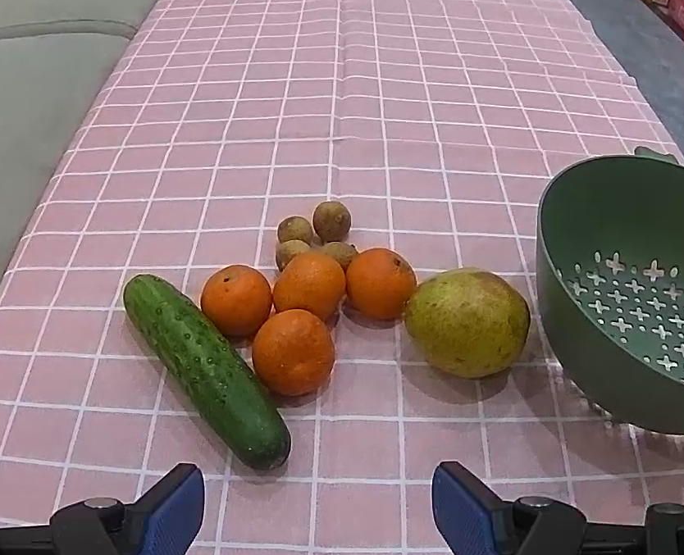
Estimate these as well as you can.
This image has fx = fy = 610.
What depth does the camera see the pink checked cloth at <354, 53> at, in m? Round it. 0.65 m
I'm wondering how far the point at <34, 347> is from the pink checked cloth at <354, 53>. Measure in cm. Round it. 46 cm
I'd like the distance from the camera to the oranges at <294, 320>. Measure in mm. 333 mm
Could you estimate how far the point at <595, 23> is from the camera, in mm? 1834 mm
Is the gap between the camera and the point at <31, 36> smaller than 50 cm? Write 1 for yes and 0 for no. 0
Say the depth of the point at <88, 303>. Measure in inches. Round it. 16 in
